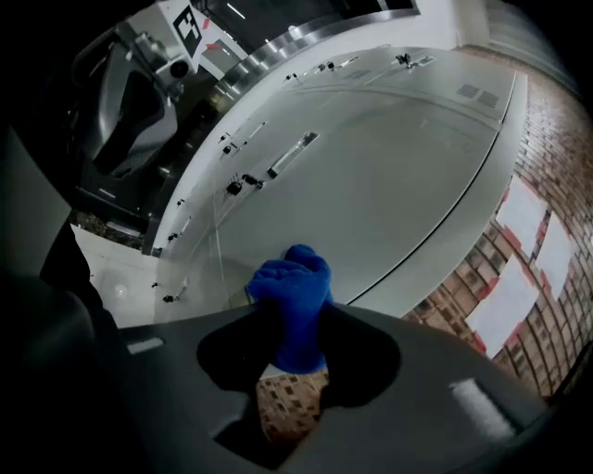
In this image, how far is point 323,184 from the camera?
6.18 inches

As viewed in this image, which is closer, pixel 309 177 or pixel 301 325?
pixel 301 325

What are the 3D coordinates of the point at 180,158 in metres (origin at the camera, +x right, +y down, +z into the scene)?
(-0.653, -0.426, 0.585)

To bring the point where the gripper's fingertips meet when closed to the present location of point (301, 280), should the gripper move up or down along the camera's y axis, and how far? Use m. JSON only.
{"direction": "up", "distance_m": 0.023}

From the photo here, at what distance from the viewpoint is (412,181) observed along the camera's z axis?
100 millimetres

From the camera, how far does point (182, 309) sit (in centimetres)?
29.6

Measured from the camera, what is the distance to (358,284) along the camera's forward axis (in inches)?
4.04

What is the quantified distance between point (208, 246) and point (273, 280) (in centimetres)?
26.8

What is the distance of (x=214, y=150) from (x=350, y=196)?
2.764 ft

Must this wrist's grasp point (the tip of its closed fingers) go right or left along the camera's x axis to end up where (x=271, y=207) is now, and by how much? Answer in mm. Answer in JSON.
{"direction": "left", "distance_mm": 30}

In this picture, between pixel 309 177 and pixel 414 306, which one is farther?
pixel 309 177

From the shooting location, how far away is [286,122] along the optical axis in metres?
0.285

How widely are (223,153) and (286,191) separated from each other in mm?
567

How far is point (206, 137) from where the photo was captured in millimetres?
581

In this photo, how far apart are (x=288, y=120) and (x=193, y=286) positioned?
46.5 cm

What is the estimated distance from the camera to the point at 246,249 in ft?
0.655

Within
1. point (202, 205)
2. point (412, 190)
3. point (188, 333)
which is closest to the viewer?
point (188, 333)

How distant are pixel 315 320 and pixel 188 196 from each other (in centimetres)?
93.4

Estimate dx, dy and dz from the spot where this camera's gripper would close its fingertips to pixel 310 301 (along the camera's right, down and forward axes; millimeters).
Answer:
(16, -10, -20)

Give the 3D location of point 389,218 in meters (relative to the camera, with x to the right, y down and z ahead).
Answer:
(0.077, -0.014, 0.105)

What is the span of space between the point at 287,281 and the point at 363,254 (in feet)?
0.214

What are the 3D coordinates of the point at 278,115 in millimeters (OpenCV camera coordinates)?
(-58, -362, 343)

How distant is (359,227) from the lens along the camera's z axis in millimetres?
118

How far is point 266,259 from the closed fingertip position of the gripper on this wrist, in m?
0.073

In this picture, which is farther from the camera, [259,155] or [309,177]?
[259,155]

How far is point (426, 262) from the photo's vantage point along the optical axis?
79mm

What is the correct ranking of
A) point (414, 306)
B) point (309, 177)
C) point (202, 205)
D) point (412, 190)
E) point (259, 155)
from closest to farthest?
point (414, 306) < point (412, 190) < point (309, 177) < point (259, 155) < point (202, 205)
